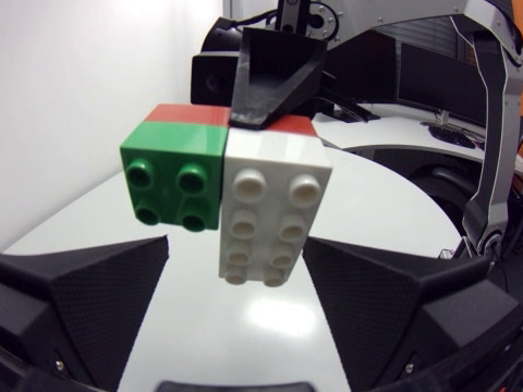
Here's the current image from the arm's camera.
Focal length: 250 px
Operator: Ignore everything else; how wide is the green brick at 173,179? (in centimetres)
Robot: 2.9 cm
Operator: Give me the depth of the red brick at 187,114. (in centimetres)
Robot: 8.7 cm
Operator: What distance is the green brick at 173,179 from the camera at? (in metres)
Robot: 0.071 m
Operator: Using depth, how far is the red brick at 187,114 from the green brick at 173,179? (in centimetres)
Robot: 2.8 cm
